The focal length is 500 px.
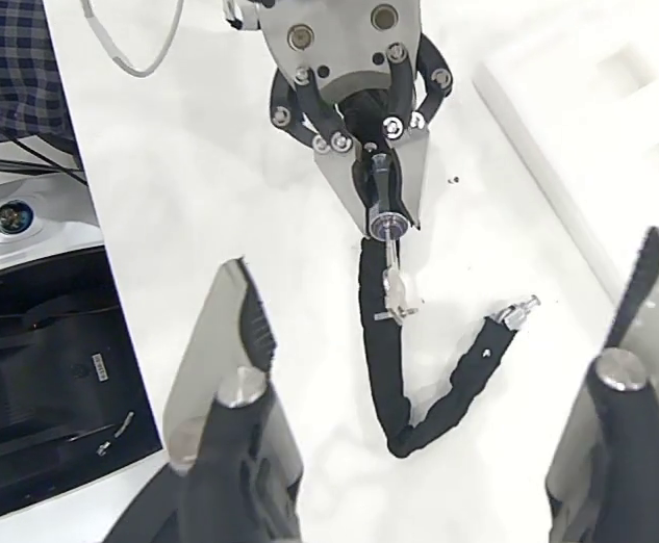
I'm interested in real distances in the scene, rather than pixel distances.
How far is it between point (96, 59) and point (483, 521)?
0.514 metres

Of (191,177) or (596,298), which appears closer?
(596,298)

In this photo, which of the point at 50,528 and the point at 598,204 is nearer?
the point at 598,204

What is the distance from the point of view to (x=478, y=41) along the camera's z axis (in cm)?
42.2

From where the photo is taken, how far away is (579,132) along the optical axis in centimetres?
37.1

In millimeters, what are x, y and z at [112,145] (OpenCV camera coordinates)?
(-183, -108, 466)

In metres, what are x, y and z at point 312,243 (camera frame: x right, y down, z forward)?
(-0.015, -0.023, 0.428)

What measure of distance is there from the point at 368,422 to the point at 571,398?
167mm

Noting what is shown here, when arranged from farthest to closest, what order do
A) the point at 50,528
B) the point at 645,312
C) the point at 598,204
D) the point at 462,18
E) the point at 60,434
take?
the point at 60,434, the point at 50,528, the point at 462,18, the point at 598,204, the point at 645,312

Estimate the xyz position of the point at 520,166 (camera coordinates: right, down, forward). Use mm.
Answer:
(160, -91, 406)

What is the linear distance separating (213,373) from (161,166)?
0.395m

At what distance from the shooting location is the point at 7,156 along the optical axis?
910 mm

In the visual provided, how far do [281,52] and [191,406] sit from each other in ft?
0.623

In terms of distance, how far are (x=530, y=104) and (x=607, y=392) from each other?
14.41 inches

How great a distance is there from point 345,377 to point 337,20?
274 millimetres

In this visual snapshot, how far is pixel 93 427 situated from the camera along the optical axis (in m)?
0.816

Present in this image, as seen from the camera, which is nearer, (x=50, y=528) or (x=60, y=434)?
(x=50, y=528)

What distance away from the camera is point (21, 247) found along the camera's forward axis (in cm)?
74.9

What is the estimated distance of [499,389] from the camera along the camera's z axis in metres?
0.391

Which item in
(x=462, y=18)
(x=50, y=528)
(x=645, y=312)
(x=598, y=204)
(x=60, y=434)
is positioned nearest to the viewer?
(x=645, y=312)

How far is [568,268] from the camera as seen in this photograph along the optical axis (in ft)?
1.282

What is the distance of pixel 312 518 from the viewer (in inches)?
16.01

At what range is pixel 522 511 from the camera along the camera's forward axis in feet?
1.243
